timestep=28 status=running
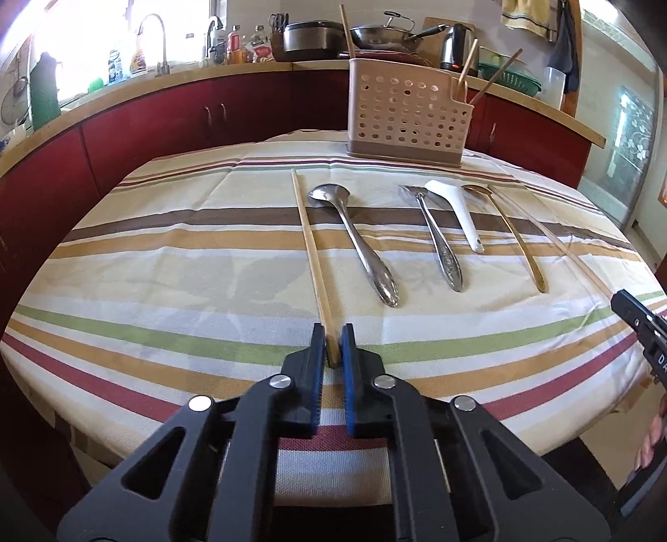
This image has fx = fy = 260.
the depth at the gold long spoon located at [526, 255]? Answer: ~18.3 cm
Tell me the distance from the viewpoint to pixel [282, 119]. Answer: ~86.3 cm
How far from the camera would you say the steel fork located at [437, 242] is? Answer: ~18.7 cm
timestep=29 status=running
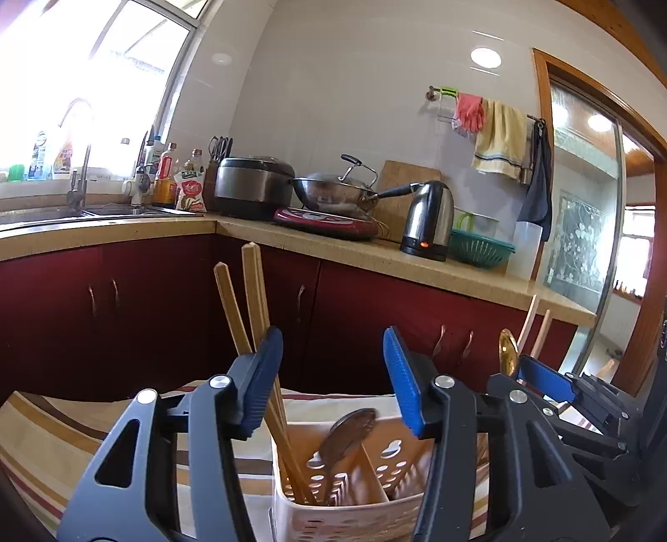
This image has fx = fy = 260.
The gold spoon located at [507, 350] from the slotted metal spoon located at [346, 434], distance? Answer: ~11.9 cm
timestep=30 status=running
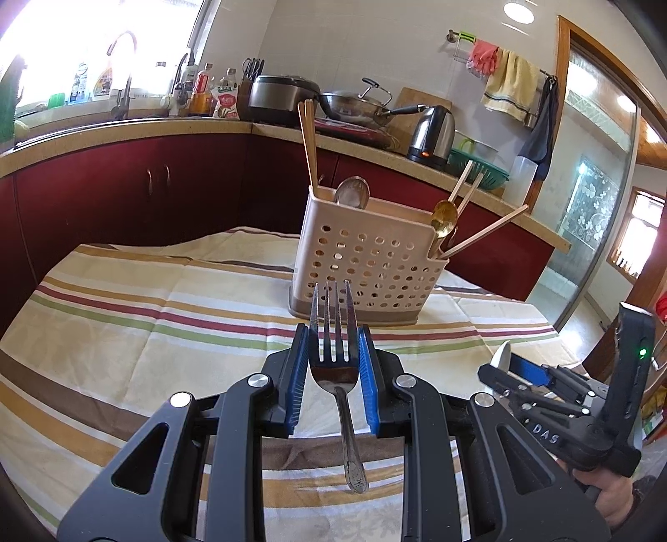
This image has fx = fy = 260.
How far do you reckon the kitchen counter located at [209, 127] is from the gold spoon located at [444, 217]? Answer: ~68.0 cm
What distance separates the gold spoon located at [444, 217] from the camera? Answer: ~30.3 cm
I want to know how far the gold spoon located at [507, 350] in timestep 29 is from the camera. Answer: ~13.9 cm
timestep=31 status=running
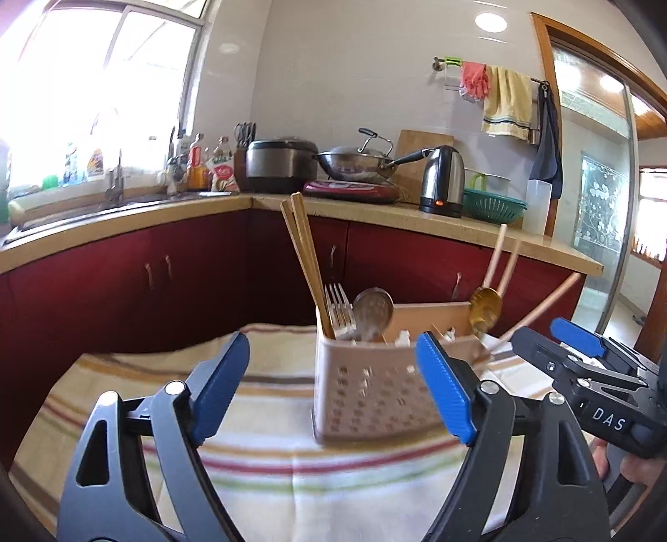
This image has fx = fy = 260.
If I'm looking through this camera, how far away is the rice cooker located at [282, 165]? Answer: ~89.4 cm
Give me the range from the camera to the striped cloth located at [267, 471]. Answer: ~18.4 cm
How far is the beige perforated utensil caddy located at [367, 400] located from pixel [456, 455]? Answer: ~14.1 cm
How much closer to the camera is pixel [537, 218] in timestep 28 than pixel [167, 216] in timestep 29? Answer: 37.2 cm
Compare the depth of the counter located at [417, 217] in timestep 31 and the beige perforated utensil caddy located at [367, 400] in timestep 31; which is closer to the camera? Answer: the beige perforated utensil caddy
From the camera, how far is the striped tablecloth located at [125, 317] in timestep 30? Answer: ~21.5 cm
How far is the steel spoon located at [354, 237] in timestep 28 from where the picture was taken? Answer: ~18.7 cm
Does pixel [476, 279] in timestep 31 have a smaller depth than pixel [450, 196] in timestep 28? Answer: no
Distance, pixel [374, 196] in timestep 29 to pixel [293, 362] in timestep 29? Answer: ~54.4 cm
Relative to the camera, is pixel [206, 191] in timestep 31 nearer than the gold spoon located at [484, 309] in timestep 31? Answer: no
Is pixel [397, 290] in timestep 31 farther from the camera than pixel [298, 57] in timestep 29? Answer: no
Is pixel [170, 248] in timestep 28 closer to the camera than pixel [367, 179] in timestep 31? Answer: yes
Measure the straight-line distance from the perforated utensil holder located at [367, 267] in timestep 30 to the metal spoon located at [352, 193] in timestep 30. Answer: ~8.3 cm
